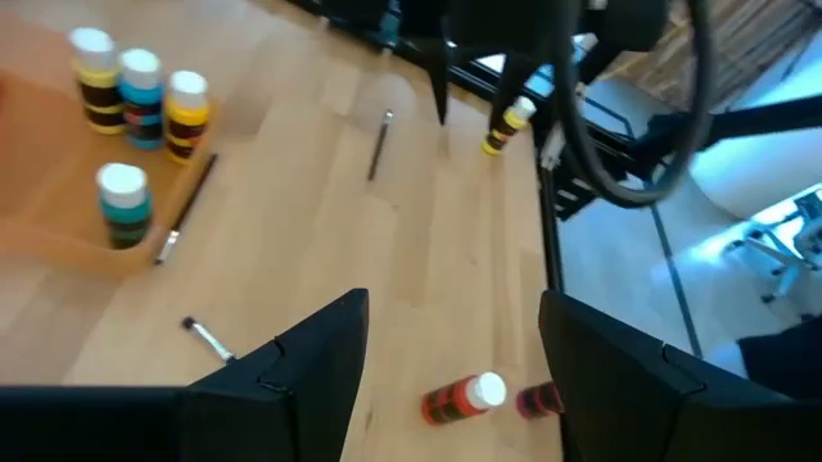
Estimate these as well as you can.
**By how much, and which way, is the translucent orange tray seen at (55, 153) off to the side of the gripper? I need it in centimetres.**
33.9 centimetres to the left

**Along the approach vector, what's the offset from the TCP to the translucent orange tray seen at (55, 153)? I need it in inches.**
11.0 inches

